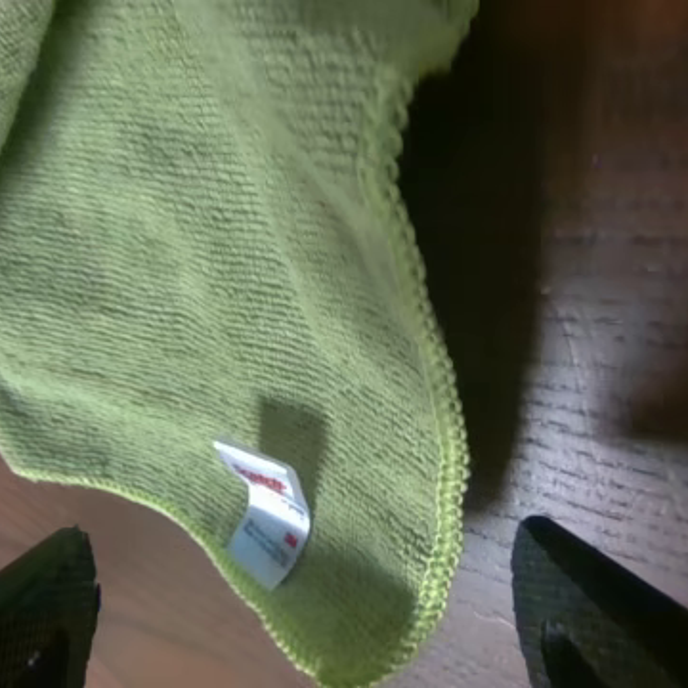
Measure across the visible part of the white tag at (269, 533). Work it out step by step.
True size ≈ 3.0 cm
Endpoints: (258, 453), (277, 584)
Size in pixels = √((277 - 258)² + (584 - 453)²) = 132 px
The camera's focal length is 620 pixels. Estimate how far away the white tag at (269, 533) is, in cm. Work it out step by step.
Depth = focal length × true size / size in pixels = 620 × 3.0 / 132 = 14.1 cm
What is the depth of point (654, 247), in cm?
8.6
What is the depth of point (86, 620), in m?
0.095
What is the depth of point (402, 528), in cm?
11.2
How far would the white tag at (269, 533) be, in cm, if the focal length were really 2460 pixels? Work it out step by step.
Depth = focal length × true size / size in pixels = 2460 × 3.0 / 132 = 55.9 cm
